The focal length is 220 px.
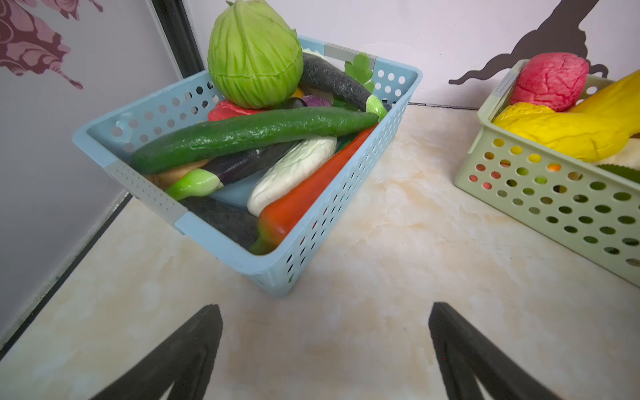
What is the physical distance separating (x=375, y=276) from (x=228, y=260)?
0.423 feet

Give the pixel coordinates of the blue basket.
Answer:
(332, 222)

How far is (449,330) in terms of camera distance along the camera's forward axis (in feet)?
0.268

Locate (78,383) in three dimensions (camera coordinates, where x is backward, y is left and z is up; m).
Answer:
(-0.146, 0.160, -0.117)

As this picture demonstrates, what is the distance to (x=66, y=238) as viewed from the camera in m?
0.254

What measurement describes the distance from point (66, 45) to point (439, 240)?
1.411ft

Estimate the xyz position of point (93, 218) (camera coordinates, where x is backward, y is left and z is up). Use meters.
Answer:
(-0.283, 0.293, -0.034)

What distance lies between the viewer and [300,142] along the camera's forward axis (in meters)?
0.238

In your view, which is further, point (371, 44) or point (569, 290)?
point (371, 44)

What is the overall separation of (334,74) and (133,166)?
214mm

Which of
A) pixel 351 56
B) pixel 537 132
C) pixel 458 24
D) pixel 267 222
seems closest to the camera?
pixel 267 222

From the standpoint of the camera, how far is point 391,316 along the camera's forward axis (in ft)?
0.581

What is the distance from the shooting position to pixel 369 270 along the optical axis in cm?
20.0

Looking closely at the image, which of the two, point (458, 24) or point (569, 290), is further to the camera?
point (458, 24)

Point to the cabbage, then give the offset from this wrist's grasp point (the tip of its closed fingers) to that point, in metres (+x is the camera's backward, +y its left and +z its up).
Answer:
[254,55], offset (-0.117, 0.065, 0.170)

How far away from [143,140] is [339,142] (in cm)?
20.7

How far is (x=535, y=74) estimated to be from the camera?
0.264 meters

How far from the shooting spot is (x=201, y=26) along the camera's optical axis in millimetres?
367

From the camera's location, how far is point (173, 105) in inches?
9.78
